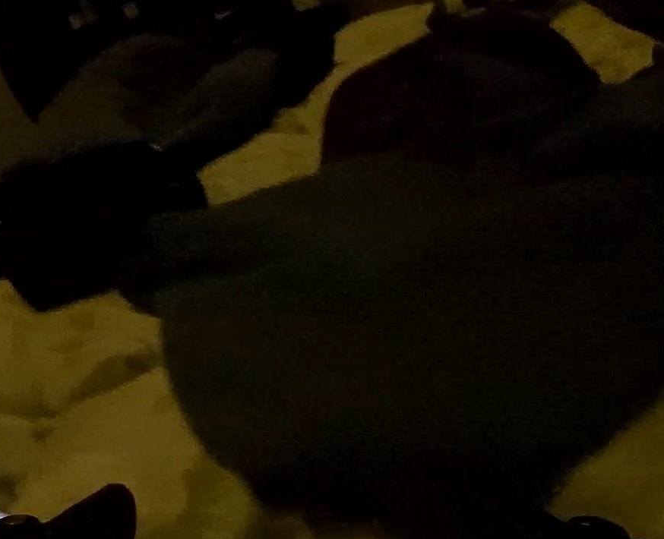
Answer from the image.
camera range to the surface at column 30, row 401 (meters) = 0.343
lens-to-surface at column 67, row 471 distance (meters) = 0.279
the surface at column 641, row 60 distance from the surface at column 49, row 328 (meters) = 0.666
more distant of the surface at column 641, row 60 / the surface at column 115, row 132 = surface at column 115, row 132
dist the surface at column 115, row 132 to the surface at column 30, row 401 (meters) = 0.541
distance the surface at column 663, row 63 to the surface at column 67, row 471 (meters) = 0.651
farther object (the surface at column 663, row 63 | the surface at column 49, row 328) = surface at column 663, row 63
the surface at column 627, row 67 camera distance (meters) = 0.570
